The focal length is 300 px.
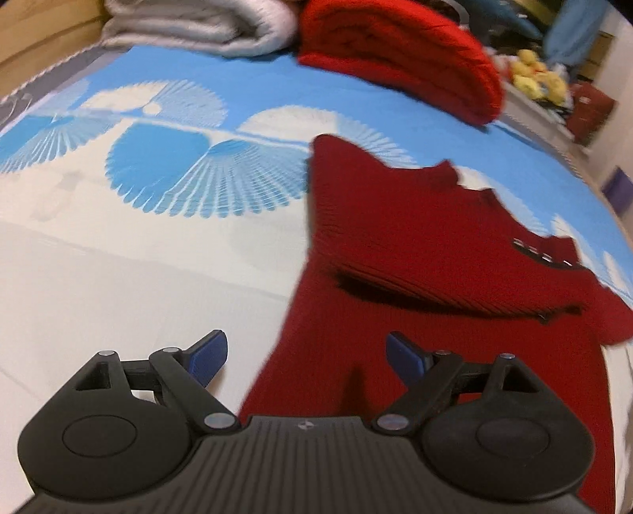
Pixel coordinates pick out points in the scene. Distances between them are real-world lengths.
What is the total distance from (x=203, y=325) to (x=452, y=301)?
0.20 m

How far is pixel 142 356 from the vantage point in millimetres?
171

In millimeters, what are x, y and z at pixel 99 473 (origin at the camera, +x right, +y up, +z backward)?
(-40, -40, -34)

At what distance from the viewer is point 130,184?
0.838 ft

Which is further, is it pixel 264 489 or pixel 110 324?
pixel 110 324

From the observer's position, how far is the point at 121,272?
202mm

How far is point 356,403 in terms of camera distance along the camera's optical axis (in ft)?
0.59

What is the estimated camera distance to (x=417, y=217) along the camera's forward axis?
292 mm

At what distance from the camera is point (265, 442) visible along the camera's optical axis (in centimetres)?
5.3

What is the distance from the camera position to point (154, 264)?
21.4 cm

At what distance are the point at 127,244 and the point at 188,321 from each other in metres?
0.09

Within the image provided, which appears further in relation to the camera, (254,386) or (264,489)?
(254,386)

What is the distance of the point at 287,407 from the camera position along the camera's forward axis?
170mm

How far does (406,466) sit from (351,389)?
14.7 cm

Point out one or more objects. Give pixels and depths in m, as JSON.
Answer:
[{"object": "folded bright red knit", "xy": [399, 50], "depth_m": 0.530}, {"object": "small dark red knitted garment", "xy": [428, 252], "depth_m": 0.262}, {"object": "folded grey-white blanket", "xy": [197, 27], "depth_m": 0.485}]

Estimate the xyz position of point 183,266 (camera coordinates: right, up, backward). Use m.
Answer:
(-0.100, -0.002, -0.220)

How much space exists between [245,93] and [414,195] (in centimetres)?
32.8

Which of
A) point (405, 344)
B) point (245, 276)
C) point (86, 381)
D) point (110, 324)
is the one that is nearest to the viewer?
point (86, 381)
